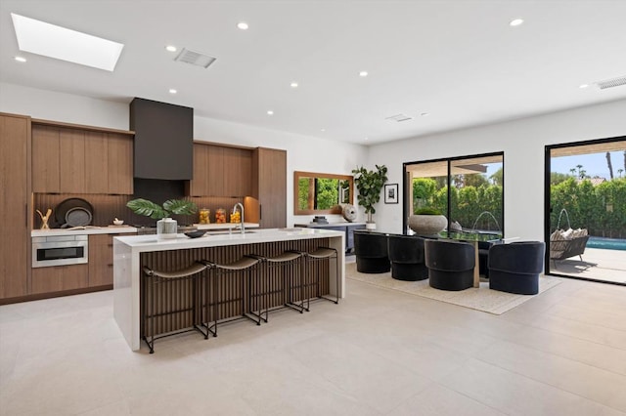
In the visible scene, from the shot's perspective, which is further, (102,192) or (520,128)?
(520,128)

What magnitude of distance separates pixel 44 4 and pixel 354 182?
7434 millimetres

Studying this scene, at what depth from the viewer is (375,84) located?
15.9 feet

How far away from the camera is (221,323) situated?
3.63 metres

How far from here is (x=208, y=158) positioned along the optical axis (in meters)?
6.39

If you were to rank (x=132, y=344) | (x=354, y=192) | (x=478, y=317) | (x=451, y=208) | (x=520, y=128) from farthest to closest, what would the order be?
1. (x=354, y=192)
2. (x=451, y=208)
3. (x=520, y=128)
4. (x=478, y=317)
5. (x=132, y=344)

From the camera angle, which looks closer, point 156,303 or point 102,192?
point 156,303

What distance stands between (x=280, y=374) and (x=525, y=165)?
6.27 metres

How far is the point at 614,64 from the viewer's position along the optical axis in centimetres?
413

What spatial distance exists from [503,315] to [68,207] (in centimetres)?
632

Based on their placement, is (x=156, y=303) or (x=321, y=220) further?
(x=321, y=220)

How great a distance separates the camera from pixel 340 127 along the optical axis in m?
7.43

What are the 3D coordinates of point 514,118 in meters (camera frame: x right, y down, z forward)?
(3.99, -1.77, 6.59)

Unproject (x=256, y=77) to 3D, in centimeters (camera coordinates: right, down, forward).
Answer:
(-77, -180, 459)

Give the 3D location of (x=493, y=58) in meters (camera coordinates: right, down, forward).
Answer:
(2.14, -1.78, 3.95)

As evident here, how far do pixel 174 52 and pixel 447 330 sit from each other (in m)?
4.29

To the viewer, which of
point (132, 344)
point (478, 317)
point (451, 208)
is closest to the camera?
point (132, 344)

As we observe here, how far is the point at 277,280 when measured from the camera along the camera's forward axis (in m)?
4.23

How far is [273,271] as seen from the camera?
4.19 m

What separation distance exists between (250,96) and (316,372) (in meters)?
4.24

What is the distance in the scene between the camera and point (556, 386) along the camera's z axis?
239 cm

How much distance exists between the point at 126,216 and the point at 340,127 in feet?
15.1

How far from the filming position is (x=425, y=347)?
3047mm
